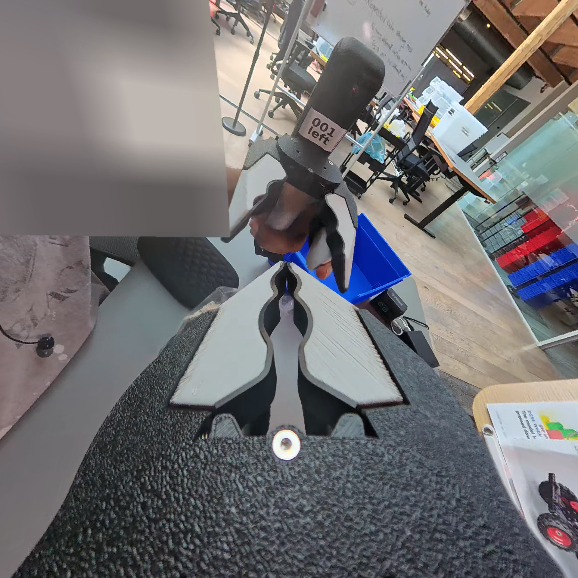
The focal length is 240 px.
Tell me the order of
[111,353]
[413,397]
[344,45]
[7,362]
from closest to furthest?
[413,397], [344,45], [7,362], [111,353]

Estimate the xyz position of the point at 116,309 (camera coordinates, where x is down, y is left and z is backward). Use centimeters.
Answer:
(3.0, 25.6, -35.9)

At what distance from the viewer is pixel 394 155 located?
2.600m

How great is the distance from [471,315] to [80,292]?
3235mm

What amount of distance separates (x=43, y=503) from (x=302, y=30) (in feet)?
11.380

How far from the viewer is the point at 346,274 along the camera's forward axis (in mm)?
182

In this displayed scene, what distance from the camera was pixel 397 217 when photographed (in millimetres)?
3124

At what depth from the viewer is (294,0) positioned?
236.9 centimetres

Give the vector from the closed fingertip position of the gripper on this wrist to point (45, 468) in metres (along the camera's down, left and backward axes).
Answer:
(0.199, 0.249, -0.096)

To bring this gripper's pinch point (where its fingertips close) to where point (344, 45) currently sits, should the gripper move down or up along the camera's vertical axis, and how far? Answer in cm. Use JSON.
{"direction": "up", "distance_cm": 15.9}

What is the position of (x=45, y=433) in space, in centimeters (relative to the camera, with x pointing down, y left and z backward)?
(15.5, 26.2, -26.1)

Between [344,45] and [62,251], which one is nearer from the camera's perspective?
[344,45]

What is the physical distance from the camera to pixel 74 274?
0.292m

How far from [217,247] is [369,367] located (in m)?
0.489

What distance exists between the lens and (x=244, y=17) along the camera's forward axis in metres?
4.768

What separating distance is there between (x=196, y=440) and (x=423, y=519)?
1.84 inches

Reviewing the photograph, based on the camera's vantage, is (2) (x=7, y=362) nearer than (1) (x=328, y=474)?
No

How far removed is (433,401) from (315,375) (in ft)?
0.105

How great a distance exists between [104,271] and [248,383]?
54.0cm

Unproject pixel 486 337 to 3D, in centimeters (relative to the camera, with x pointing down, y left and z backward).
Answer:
(49.9, -205.6, -251.9)

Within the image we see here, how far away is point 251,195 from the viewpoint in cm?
16.9

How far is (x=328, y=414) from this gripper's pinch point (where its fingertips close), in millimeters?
97

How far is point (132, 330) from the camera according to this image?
0.355 metres

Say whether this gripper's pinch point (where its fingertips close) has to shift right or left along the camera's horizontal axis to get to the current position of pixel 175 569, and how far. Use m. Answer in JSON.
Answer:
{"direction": "left", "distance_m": 0.017}

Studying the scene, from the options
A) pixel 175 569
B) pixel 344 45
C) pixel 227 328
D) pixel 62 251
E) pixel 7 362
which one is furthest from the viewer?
pixel 62 251

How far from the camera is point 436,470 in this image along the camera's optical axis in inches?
1.91

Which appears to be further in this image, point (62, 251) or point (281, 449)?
point (62, 251)
